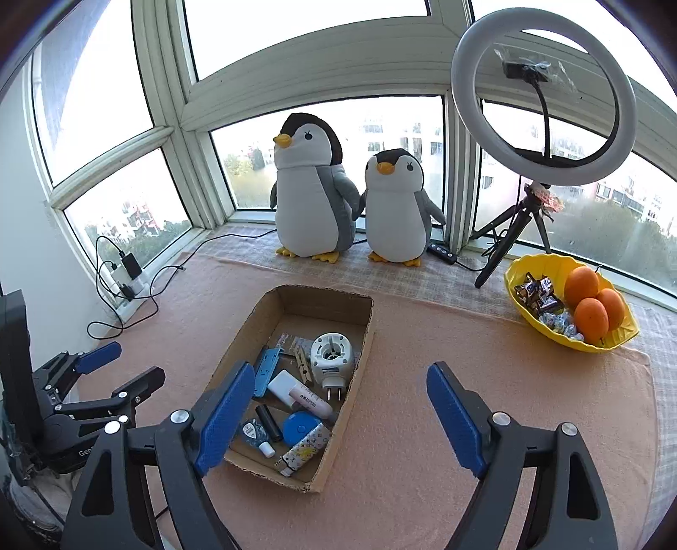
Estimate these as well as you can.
I need to know if the spot at <385, 433> is closer than 0.7 m to the camera.
A) No B) Yes

B)

Is the spot at <529, 203> or the spot at <124, 202> the nearer one?
A) the spot at <124, 202> B) the spot at <529, 203>

B)

What distance separates the spot at <334, 111> from the camera?
A) 0.445 m B) 0.638 m

A)

please estimate depth for the spot at <218, 296>
A) 0.113 m B) 0.518 m C) 0.312 m D) 0.188 m

B)

